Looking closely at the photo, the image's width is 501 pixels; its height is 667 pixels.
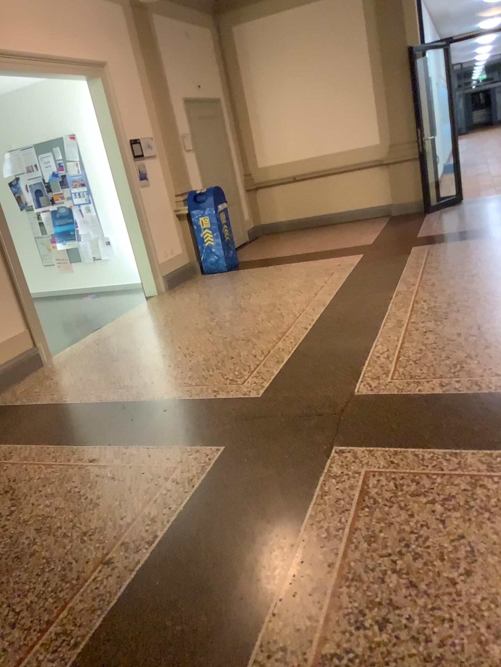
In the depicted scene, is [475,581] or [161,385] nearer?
[475,581]

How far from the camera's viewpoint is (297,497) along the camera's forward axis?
90.0 inches

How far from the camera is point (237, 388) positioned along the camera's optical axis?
350cm

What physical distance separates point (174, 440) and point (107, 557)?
2.96ft

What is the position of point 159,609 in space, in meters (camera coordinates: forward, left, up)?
(1.85, 0.30, -0.95)

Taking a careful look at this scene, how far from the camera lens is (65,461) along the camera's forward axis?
3.03m

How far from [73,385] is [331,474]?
2450 millimetres

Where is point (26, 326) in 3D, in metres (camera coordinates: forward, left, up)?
(4.74, 1.91, 0.00)

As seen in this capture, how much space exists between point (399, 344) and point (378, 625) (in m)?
2.21

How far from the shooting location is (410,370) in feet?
10.5

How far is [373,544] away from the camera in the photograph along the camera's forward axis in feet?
6.39

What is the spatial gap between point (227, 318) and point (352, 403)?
7.19ft

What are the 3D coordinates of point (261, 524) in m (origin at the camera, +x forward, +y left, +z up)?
(2.17, -0.05, -0.78)

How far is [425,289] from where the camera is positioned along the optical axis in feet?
15.2

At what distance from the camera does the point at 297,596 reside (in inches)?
70.3

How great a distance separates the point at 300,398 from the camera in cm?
316

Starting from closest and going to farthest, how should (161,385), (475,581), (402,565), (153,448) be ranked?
(475,581) → (402,565) → (153,448) → (161,385)

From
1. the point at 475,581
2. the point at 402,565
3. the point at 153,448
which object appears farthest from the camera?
the point at 153,448

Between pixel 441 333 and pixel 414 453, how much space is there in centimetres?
144

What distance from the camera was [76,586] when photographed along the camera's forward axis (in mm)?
2059

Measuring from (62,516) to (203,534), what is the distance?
29.3 inches

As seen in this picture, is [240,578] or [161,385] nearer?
[240,578]
